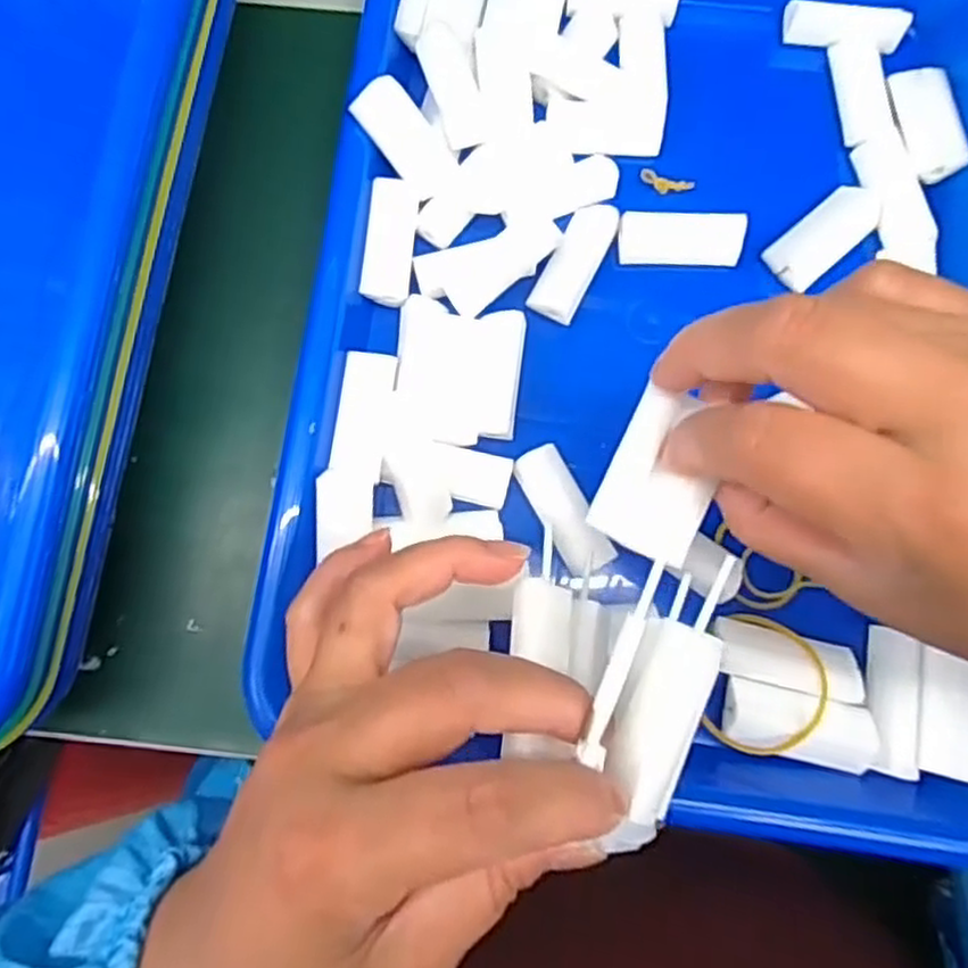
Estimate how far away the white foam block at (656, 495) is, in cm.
20.8
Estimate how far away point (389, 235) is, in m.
0.291
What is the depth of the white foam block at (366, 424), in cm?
28.0
